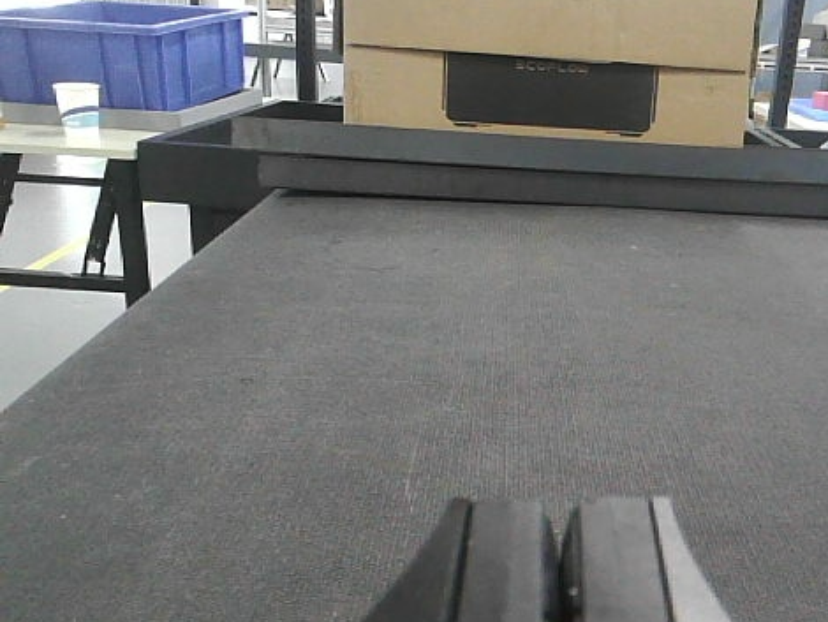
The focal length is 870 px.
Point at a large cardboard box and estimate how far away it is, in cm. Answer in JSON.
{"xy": [550, 39], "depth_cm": 94.5}
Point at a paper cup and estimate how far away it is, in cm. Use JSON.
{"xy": [76, 101], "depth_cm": 136.6}
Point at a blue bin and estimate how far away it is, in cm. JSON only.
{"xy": [124, 53], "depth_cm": 143.2}
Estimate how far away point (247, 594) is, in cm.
33.7
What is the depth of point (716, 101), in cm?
97.3
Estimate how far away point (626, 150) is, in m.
0.953
